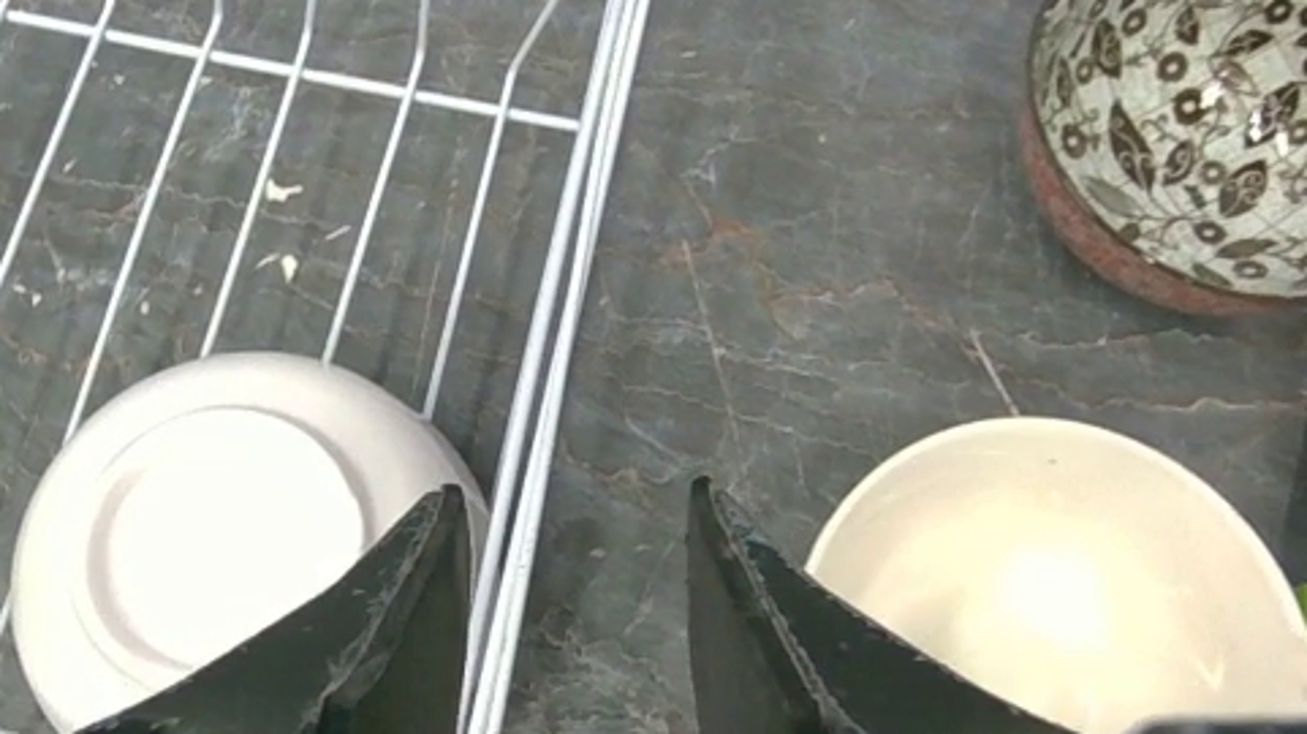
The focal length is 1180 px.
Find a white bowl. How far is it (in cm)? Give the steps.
Pixel: (224, 487)
Edge pixels: (12, 598), (420, 419)
Span in pixels = √((420 − 12)² + (598 − 419)²) = 446 px
True span ≈ 9.3 cm
Depth = focal length × true span ÷ span in pixels = 1180 × 9.3 ÷ 446 = 24.6 cm
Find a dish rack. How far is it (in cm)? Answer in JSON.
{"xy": [93, 31], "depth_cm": 36.4}
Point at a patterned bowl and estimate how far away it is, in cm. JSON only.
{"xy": [1240, 104], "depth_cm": 35.7}
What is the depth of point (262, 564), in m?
0.237
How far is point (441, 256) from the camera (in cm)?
34.6
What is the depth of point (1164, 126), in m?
0.361
